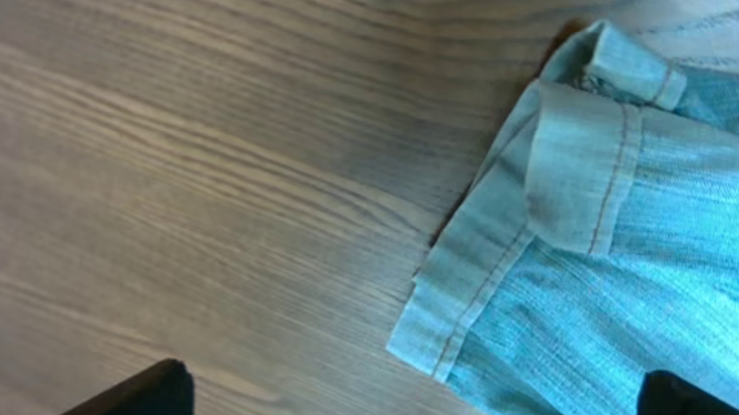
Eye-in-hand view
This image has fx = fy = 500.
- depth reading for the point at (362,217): 25.4 cm.
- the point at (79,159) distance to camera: 30.6 cm.
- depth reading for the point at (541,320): 23.2 cm.
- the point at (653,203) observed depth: 18.9 cm.
